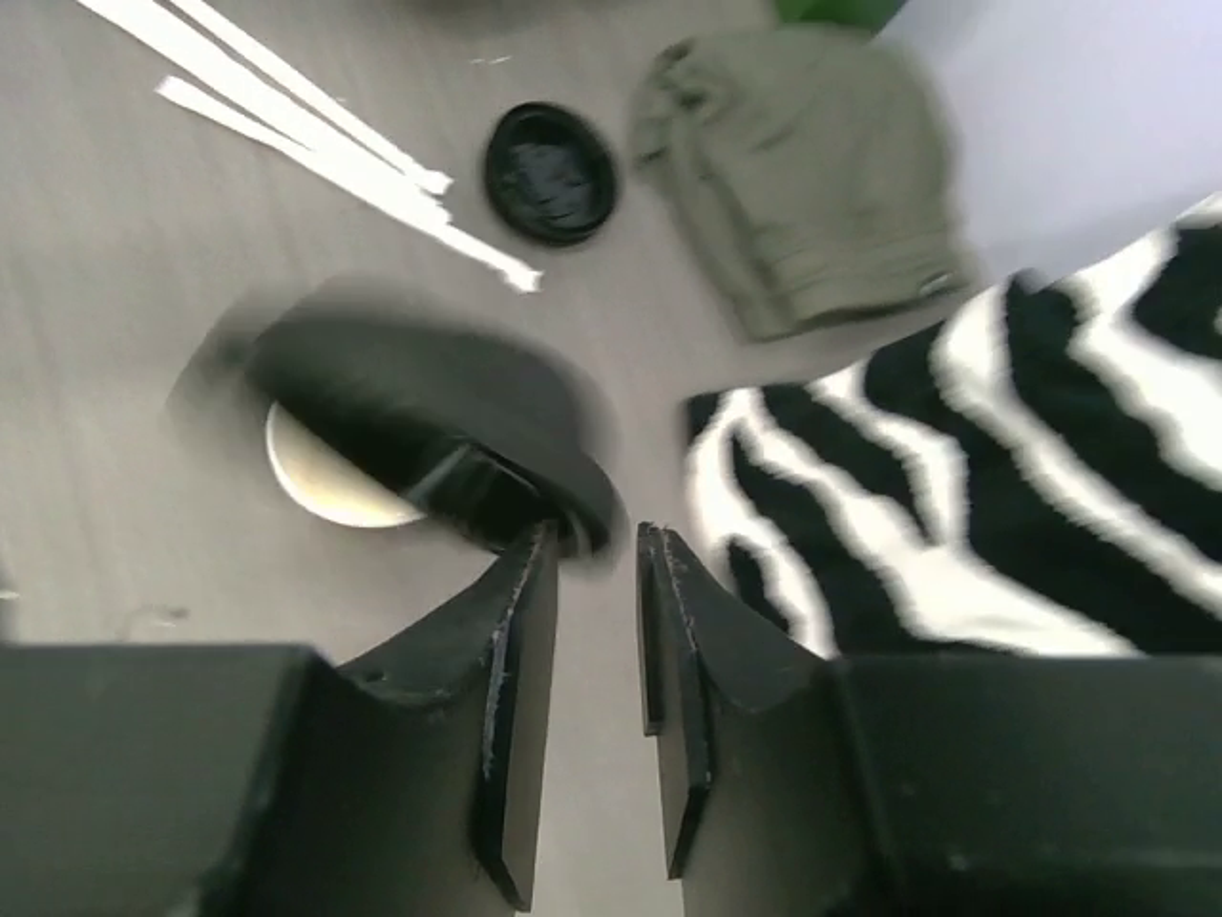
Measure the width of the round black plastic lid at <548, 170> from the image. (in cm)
8.7 centimeters

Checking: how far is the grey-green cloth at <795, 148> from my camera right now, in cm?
55.5 centimeters

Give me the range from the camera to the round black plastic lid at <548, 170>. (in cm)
48.2 centimeters

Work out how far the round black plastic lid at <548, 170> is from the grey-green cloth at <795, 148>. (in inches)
7.8 inches

